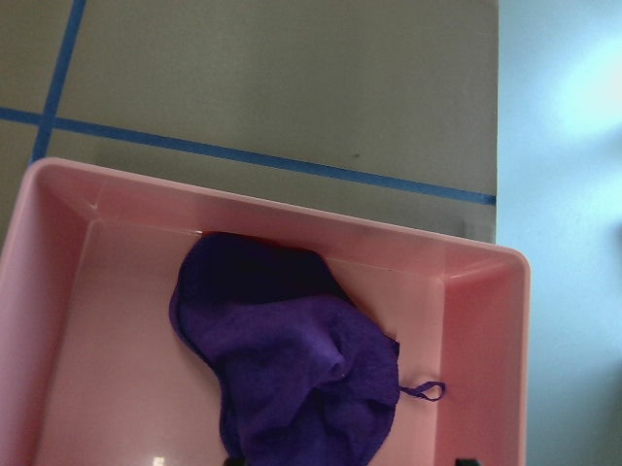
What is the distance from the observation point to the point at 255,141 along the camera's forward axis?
1.298 feet

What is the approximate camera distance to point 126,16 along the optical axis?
394 millimetres

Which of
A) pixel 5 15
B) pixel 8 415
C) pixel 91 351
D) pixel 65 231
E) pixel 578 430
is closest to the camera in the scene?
pixel 8 415

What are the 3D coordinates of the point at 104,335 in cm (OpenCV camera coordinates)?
(-15.6, 7.8, 33.7)

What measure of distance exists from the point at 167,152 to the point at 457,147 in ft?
0.88

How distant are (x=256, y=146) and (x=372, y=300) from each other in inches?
6.62

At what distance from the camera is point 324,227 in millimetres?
308

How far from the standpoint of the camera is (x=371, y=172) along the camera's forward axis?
0.41 metres

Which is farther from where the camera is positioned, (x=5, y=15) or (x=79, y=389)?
(x=5, y=15)

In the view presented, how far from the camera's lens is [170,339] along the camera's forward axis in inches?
13.64

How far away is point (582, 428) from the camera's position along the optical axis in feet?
3.30

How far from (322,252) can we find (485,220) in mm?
166

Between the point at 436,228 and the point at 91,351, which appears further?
the point at 436,228

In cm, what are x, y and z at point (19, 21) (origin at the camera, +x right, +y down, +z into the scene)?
(-24.5, -17.6, 37.4)

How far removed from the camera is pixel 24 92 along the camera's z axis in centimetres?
36.4

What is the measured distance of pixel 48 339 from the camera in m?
0.31

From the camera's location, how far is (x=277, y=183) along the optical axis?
392 mm

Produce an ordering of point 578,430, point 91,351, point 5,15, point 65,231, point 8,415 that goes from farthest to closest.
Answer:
point 578,430
point 5,15
point 91,351
point 65,231
point 8,415

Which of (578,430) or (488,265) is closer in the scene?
(488,265)

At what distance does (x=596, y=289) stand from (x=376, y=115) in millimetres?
917

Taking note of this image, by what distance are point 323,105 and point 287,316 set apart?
0.679 ft

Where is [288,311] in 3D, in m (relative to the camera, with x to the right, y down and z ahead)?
(-0.017, 0.056, 0.316)

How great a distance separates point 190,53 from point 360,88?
0.16 metres
